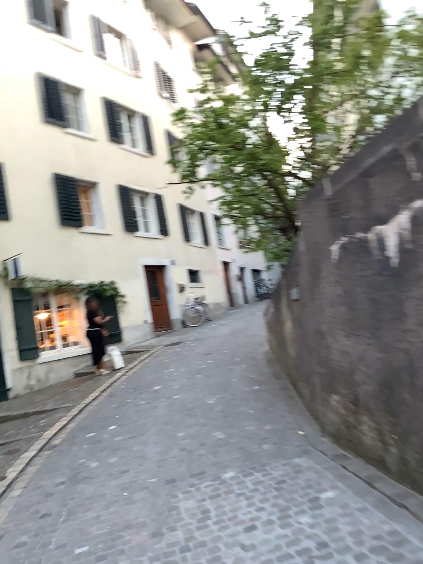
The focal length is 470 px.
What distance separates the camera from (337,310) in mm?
3820

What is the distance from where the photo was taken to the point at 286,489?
10.8 ft

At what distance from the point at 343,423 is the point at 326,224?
5.30 ft

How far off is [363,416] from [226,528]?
1259 millimetres

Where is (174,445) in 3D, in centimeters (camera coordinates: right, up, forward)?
(-37, -171, 475)

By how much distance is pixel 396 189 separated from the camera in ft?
9.50

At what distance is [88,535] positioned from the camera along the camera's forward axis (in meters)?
3.15

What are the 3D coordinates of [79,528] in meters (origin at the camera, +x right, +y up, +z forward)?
(-0.92, -1.77, 3.28)

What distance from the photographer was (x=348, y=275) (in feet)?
11.8

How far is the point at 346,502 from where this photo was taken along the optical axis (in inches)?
115

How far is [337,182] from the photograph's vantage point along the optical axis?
12.3 ft

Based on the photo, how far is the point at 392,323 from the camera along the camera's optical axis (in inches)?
119

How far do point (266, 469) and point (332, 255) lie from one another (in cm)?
179

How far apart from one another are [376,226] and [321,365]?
156cm

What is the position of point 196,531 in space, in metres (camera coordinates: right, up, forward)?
(-0.09, -1.60, 2.94)

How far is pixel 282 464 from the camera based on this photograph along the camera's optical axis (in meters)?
3.72
